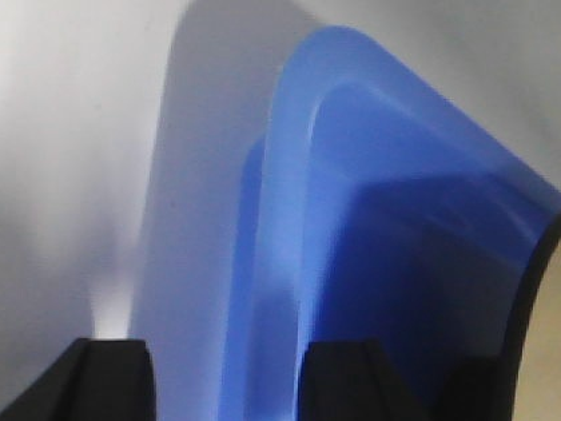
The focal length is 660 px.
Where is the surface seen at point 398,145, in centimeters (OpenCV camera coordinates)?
(3.6, -2.0, 20.4)

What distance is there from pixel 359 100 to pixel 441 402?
0.117m

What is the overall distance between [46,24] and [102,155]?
3.1 centimetres

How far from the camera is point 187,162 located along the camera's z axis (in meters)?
0.168

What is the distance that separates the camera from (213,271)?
0.170m

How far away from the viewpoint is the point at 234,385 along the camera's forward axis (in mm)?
161

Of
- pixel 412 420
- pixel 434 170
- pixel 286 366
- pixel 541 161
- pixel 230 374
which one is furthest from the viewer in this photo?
pixel 541 161

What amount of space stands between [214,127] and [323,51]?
0.115ft

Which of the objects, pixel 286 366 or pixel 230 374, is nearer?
pixel 286 366

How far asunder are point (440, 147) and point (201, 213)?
8.3 centimetres

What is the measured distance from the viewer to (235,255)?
17.6 cm

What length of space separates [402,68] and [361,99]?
0.064 feet

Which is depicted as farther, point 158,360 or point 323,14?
point 323,14

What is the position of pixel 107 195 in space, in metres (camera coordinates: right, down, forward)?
(-0.039, -0.003, 0.148)

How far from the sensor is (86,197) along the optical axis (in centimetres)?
14.4

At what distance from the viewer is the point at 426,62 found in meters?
0.285

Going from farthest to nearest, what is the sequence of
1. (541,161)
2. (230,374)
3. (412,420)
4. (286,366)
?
(541,161) → (230,374) → (286,366) → (412,420)

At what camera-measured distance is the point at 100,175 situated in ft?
0.484

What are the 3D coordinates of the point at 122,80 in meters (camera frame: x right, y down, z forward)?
(-0.038, -0.031, 0.156)

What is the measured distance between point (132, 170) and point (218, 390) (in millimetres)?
59

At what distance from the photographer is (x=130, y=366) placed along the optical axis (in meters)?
0.097

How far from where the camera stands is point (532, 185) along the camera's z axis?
25.3 centimetres

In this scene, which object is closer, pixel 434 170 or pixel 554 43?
pixel 434 170
